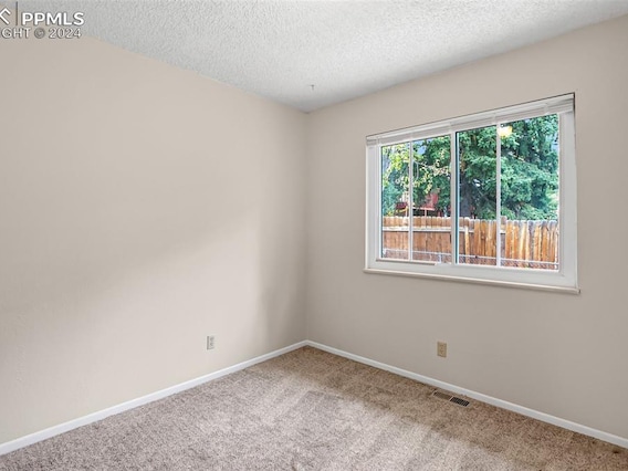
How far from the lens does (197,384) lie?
9.02ft

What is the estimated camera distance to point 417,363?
293cm

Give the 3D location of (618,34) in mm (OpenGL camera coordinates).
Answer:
(1702, 1124, -2083)

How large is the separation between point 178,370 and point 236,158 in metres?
1.75

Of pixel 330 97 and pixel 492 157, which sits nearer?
pixel 492 157

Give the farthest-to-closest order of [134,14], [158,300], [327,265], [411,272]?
[327,265]
[411,272]
[158,300]
[134,14]

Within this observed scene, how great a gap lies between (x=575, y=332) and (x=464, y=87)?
5.80 feet

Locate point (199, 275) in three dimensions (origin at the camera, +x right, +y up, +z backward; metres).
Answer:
(-0.90, -0.32, -2.79)

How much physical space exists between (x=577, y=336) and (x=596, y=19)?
1832mm

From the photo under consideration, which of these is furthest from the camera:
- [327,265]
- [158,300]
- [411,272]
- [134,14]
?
[327,265]

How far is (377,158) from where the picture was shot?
3.26 metres

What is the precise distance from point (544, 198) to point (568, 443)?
1.46 meters

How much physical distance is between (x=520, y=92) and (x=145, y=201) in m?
2.62

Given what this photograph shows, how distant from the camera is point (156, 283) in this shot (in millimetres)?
2517

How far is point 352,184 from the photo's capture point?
336 centimetres

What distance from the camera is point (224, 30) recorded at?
2146 mm

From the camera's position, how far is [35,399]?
6.54 ft

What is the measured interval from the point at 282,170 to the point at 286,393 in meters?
1.97

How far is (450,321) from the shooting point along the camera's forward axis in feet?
9.01

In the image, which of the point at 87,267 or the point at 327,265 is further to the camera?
the point at 327,265

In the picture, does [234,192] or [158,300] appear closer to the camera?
[158,300]

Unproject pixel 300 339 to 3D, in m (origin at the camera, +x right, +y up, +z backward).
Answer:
(-0.15, -1.07, -3.68)

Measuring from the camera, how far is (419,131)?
295 cm
